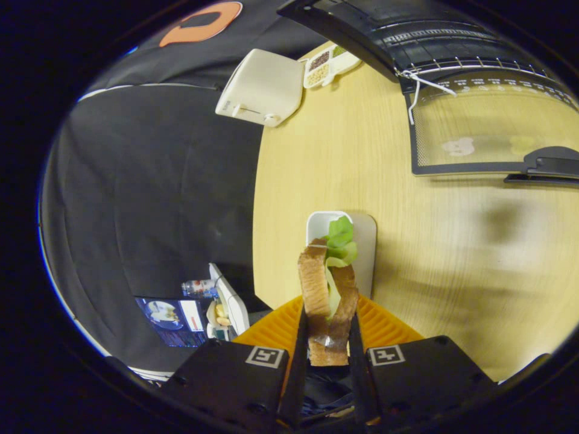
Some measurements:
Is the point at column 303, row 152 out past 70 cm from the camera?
nope
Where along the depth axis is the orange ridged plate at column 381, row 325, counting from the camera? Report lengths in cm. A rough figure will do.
8 cm
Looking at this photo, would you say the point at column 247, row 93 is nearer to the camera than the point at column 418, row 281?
nope
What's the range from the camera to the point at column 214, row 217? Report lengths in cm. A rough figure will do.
98 cm
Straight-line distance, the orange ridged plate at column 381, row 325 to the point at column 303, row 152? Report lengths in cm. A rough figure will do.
32 cm
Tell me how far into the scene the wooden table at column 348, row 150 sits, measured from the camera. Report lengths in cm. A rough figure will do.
24 cm
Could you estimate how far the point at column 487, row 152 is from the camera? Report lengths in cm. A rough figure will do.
9 cm
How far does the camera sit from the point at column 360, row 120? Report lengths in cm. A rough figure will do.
22 cm
